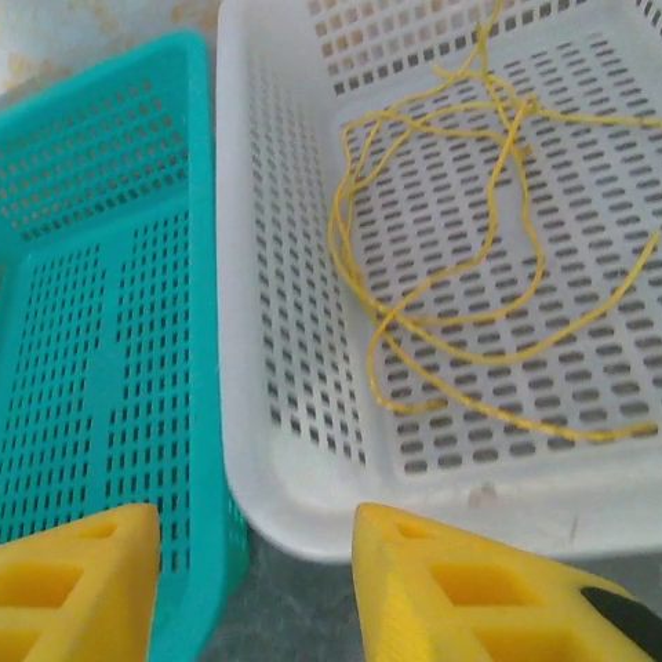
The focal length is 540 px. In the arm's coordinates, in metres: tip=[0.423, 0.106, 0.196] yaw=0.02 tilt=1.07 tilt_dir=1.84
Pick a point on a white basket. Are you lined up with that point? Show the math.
White basket: at (306, 65)
Where the gripper would land if it went straight down: (423, 605)
Gap right in the image ≈ -0.016 m
Gap up in the image ≈ 0.317 m
Image right, in the arm's axes = (cos(yaw), sin(yaw)) = (cos(0.02), sin(0.02)) = (1.000, 0.020)
Image up, in the arm's axes = (-sin(yaw), cos(yaw)) = (-0.020, 1.000)
Move = gap right × image right + gap up × image up = -0.016 × (1.000, 0.020) + 0.317 × (-0.020, 1.000) = (-0.022, 0.317) m
Target = tip + move = (0.423, 0.106) + (-0.022, 0.317) = (0.401, 0.423) m
Distance to move = √((-0.022)² + 0.317²) = 0.318 m
Lined up (within 0.02 m)? 0.318 ≥ 0.02, so no
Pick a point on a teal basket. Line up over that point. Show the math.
Teal basket: at (15, 382)
Where the gripper would land if it went straight down: (423, 605)
Gap right in the image ≈ -0.267 m
Gap up in the image ≈ 0.154 m
Image right, in the arm's axes = (cos(yaw), sin(yaw)) = (cos(0.02), sin(0.02)) = (1.000, 0.020)
Image up, in the arm's axes = (-sin(yaw), cos(yaw)) = (-0.020, 1.000)
Move = gap right × image right + gap up × image up = -0.267 × (1.000, 0.020) + 0.154 × (-0.020, 1.000) = (-0.270, 0.149) m
Target = tip + move = (0.423, 0.106) + (-0.270, 0.149) = (0.153, 0.255) m
Distance to move = √((-0.270)² + 0.149²) = 0.308 m
Lined up already (within 0.02 m)? 0.308 ≥ 0.02, so no
